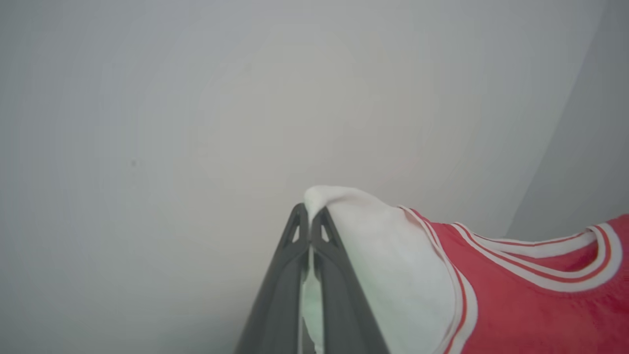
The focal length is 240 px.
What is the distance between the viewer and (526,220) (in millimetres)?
515
